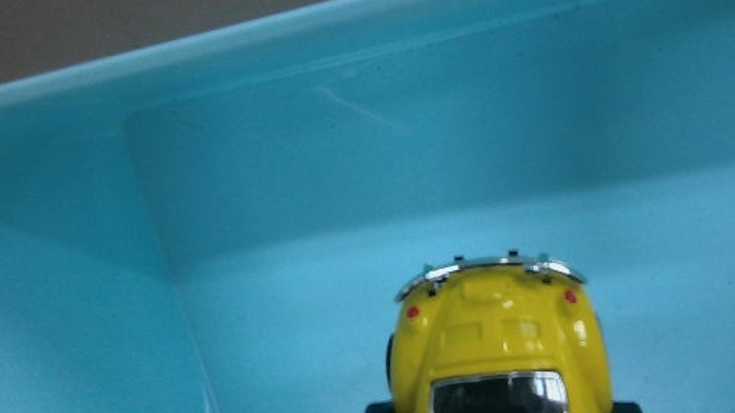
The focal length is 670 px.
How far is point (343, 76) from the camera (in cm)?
22.5
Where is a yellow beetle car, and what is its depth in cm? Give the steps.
Position in the image: (499, 367)
Edges: (393, 402), (612, 395)
Apparent size = √((612 - 393)² + (402 - 395)²) = 219 px
True size ≈ 4.5 cm
Depth = focal length · true size / apparent size = 670 · 4.5 / 219 = 13.8 cm
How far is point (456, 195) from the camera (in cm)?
23.0
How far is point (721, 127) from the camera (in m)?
0.211
